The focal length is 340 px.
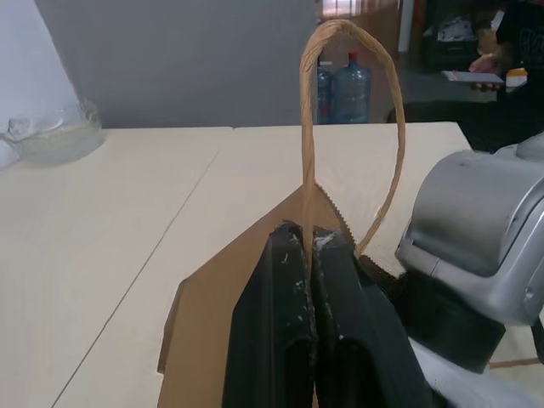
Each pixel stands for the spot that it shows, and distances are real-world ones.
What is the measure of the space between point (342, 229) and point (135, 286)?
0.305m

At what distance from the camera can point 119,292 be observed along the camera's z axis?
13.23 inches

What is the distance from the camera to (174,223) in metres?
0.418

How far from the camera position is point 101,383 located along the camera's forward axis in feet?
0.858

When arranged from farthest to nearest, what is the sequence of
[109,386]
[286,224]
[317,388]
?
[109,386] → [286,224] → [317,388]

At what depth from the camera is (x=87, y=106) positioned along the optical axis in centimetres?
67.0

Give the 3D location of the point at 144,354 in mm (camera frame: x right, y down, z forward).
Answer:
(-106, 125, 278)

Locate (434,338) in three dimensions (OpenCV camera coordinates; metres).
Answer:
(0.069, 0.057, 0.142)

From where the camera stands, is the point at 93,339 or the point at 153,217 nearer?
the point at 93,339

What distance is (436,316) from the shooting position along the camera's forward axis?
0.468 feet

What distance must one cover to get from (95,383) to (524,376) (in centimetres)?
32.1

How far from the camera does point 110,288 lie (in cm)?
34.1

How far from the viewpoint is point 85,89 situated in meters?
0.728

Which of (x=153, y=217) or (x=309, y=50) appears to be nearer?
(x=309, y=50)

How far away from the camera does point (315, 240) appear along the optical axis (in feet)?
0.258

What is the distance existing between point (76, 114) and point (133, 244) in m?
0.429

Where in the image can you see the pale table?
(127, 221)

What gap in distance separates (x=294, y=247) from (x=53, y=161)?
0.656 meters
